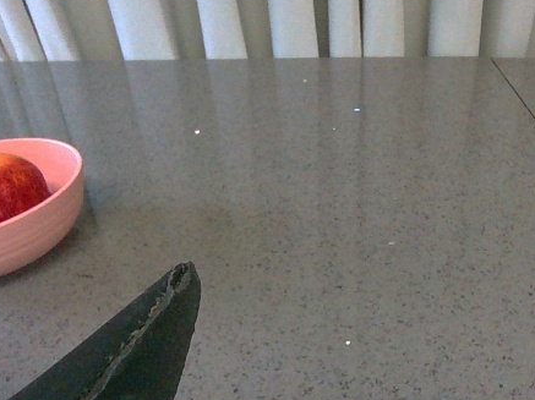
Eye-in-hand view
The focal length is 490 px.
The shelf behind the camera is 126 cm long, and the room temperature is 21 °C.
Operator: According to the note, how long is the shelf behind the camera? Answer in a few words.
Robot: 126 cm
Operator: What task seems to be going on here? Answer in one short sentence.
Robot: A gripper seems to be working near a bowl of fruit, possibly to pick something up, though the exact task isn't clear.
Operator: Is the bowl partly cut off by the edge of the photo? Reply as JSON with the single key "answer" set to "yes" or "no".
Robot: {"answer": "yes"}
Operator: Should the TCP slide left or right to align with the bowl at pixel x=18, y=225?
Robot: left
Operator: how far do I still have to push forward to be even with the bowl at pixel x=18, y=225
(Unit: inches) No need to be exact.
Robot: 6 in
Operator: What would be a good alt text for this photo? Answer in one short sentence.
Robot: A pink bowl holding a reddish fruit sits on a speckled grey countertop, with a dark gripper finger in the foreground.
